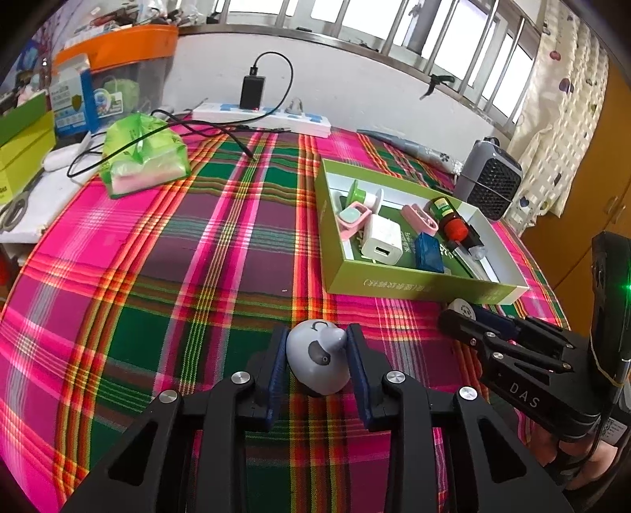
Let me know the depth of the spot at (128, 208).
17.3 centimeters.

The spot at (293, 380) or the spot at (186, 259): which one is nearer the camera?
The spot at (293, 380).

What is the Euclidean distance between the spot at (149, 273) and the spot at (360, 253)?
16.6 centimeters.

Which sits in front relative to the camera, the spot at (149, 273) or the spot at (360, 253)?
The spot at (149, 273).

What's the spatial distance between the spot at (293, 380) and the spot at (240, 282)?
7.2 centimeters.

